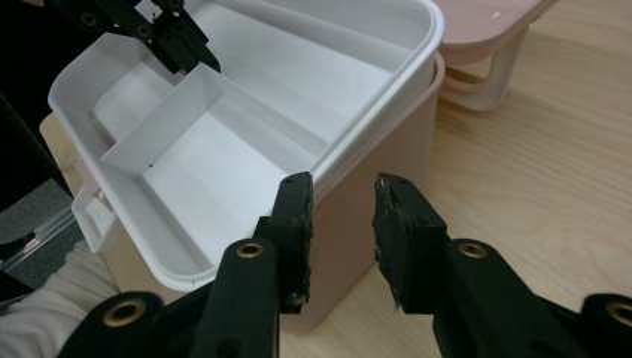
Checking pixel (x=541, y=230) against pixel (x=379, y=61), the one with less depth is pixel (x=379, y=61).
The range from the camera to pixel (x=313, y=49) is twenty centimetres.
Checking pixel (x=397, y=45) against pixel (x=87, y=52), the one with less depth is pixel (x=397, y=45).
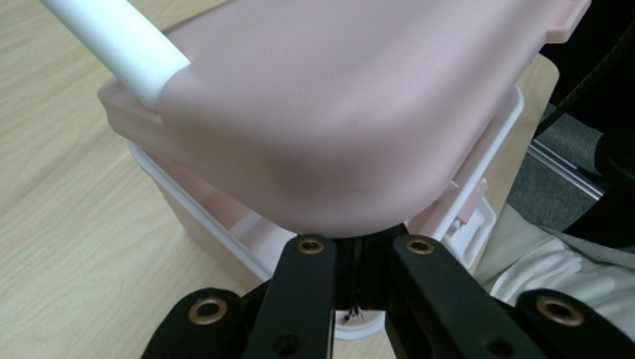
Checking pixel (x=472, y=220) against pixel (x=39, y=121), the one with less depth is pixel (x=472, y=220).
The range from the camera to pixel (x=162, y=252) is twenty-six centimetres.
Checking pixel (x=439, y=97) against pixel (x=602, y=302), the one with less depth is pixel (x=439, y=97).
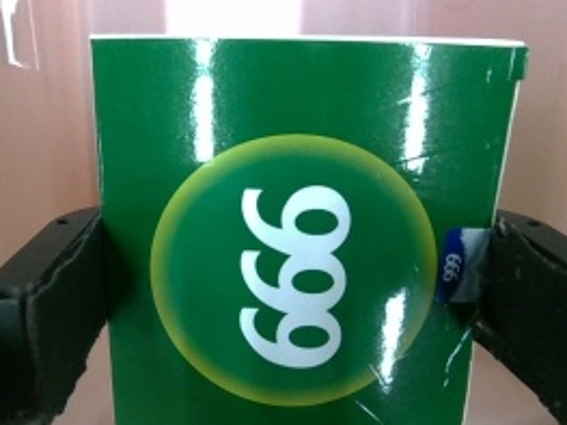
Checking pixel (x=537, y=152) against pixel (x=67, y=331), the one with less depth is pixel (x=67, y=331).
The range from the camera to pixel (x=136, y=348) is nine centimetres.
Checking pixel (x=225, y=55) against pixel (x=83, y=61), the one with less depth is pixel (x=225, y=55).
